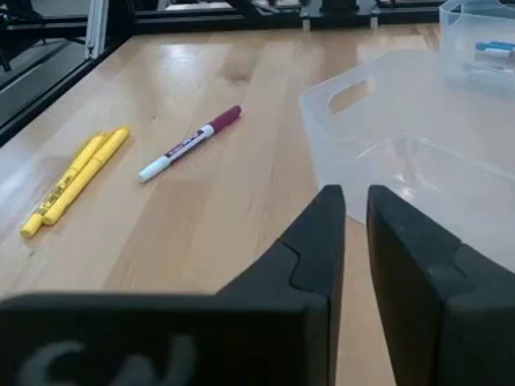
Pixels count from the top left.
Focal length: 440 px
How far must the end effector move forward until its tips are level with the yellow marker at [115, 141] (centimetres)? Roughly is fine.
29 centimetres forward.

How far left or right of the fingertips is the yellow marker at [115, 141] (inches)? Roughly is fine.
Something like 8 inches to the left.

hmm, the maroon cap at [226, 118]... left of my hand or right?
left

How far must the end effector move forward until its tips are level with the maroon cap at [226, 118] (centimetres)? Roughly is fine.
Estimated 34 centimetres.

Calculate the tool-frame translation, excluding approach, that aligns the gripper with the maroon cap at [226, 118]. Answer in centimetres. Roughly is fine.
Shift 10 centimetres to the left and 8 centimetres down.

